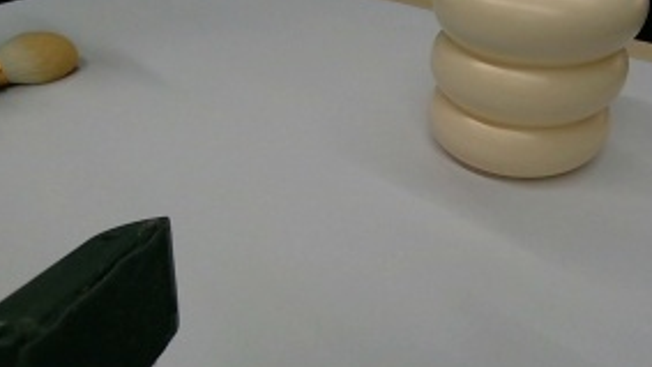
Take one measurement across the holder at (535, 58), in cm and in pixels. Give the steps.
Physical span ≈ 9.6 cm
Edge pixels: (431, 58), (627, 65)
Apparent span = √((627 − 431)² + (65 − 58)²) = 196 px
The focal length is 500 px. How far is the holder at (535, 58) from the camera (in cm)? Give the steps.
Depth = focal length × physical span ÷ apparent span = 500 × 9.6 ÷ 196 = 24.5 cm
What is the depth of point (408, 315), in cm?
20.6
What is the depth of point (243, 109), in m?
0.341
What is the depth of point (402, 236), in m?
0.241
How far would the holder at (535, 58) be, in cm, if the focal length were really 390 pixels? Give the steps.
Depth = focal length × physical span ÷ apparent span = 390 × 9.6 ÷ 196 = 19.1 cm
